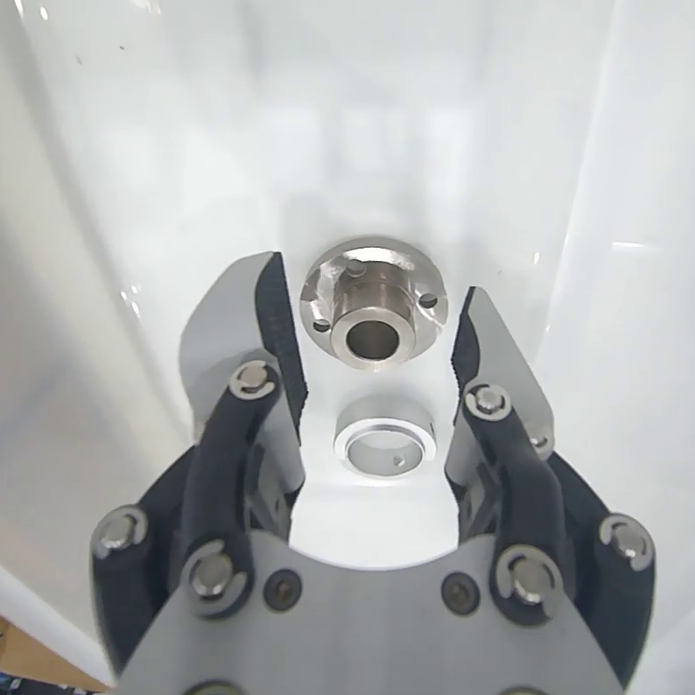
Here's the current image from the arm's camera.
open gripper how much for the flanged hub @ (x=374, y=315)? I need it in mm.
Roughly 53 millimeters

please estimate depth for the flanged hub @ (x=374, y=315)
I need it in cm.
Roughly 13.9 centimeters

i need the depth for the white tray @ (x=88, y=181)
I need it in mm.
Roughly 144 millimeters

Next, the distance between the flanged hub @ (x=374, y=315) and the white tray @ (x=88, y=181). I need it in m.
Roughly 0.111 meters

